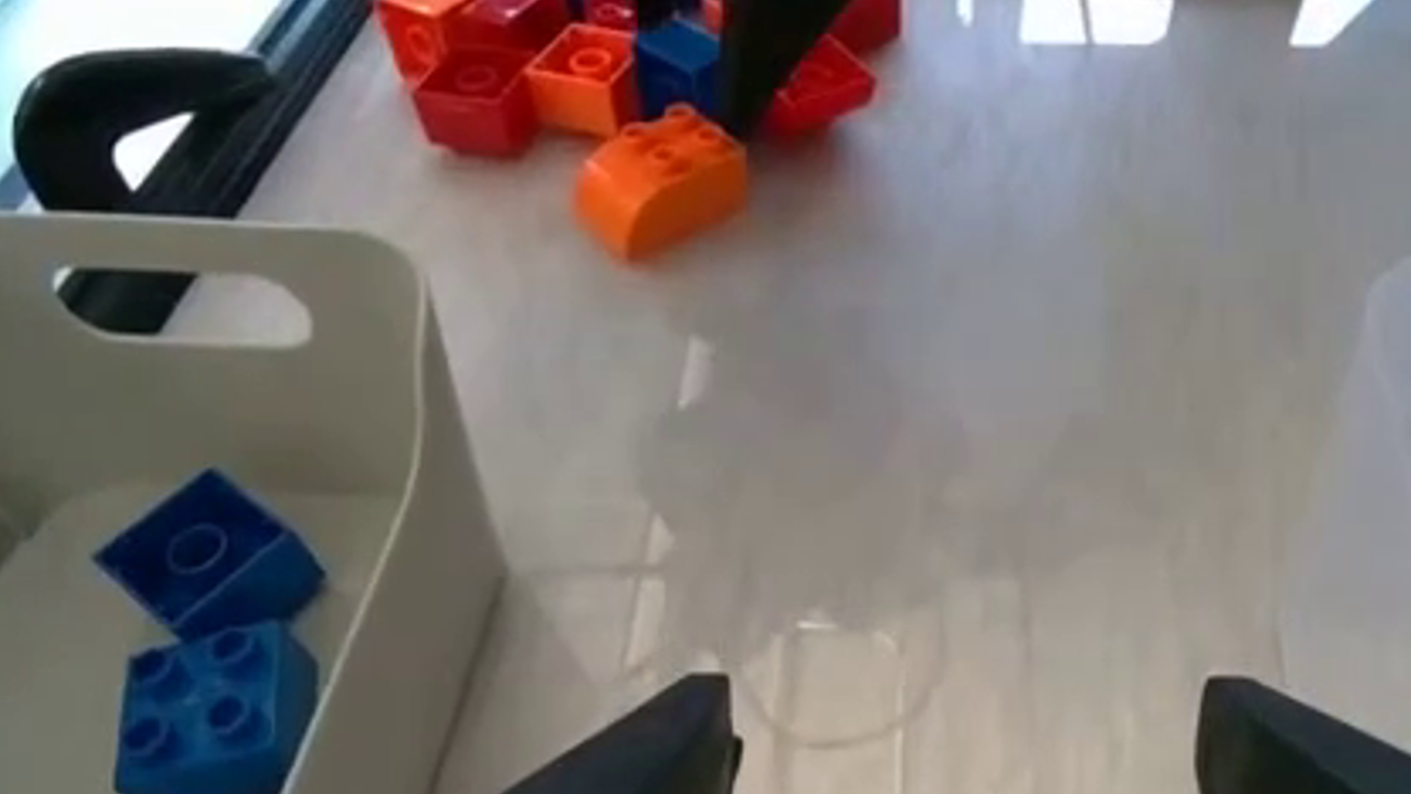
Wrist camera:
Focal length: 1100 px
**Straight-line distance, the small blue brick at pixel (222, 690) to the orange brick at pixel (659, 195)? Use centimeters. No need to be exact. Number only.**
18

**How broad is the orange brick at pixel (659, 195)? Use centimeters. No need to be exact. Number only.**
5

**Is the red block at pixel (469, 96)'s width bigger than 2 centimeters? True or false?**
True

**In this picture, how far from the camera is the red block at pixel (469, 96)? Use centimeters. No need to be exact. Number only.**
35

